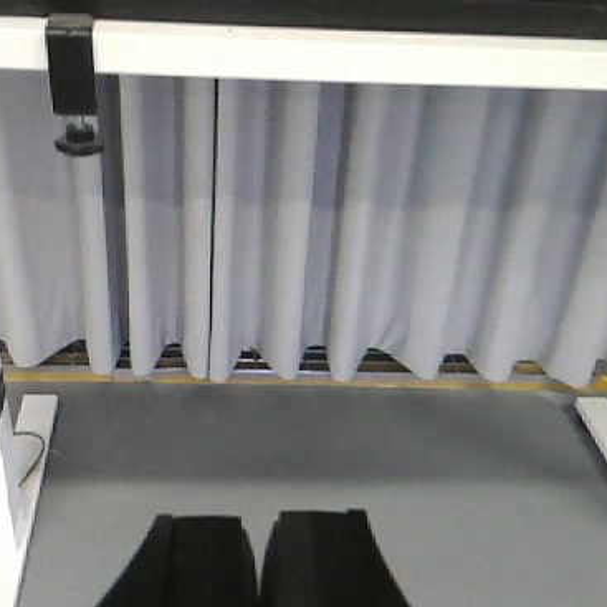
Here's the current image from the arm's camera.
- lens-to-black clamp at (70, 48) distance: 21.4 in
